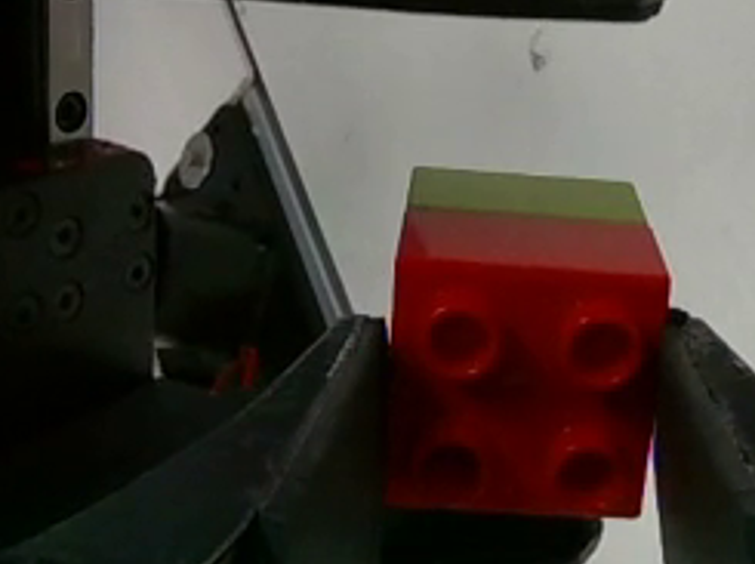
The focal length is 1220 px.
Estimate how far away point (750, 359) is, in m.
0.384
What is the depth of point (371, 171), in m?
0.539
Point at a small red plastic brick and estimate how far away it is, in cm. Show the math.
Position in the image: (525, 315)
Edges: (519, 510), (535, 217)
Apparent span = sqrt((535 - 519)**2 + (510 - 217)**2) = 293 px
Actual span ~ 3.4 cm
Distance = focal length * actual span / apparent span = 1220 * 3.4 / 293 = 14.2 cm
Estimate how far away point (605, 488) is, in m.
0.140
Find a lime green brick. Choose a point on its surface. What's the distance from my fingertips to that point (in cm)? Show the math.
Where the fingertips would meet: pixel (519, 341), depth ~ 14.9 cm
Lime green brick: pixel (500, 192), depth ~ 15.8 cm
Forward = object depth - fingertip depth = 15.8 - 14.9 = 0.9 cm
Right of the fingertips ~ -0.2 cm
Down from the fingertips ~ -1.8 cm
Distance = sqrt(forward**2 + right**2 + down**2) = sqrt(0.9**2 + (-0.2)**2 + (-1.8)**2) = 2.0 cm
